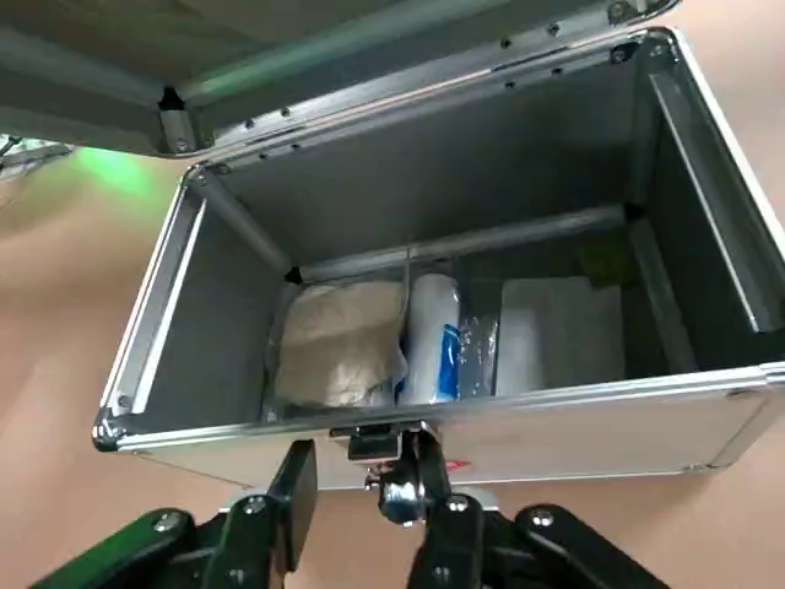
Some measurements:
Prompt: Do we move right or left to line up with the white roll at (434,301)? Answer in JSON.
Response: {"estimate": "right"}

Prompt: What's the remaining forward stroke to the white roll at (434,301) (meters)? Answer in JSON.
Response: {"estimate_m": 0.125}

